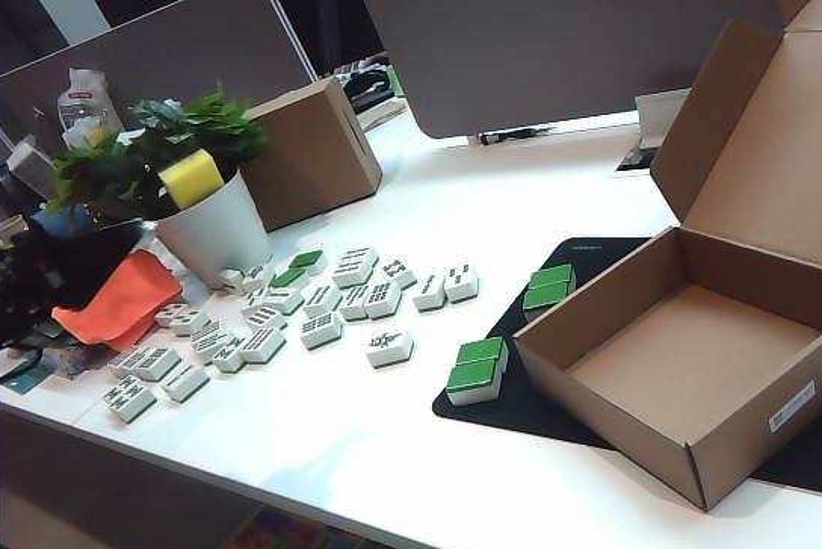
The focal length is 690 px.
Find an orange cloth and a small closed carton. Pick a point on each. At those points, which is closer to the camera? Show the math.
Orange cloth: at (111, 303), depth: about 97.0 cm
Small closed carton: at (307, 151), depth: about 108.5 cm
Depths: 97.0 < 108.5
Answer: orange cloth
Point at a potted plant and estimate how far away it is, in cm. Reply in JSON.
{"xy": [225, 227], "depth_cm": 98.6}
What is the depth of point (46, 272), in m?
0.455
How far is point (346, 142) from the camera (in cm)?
107.8
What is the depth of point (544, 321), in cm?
57.6
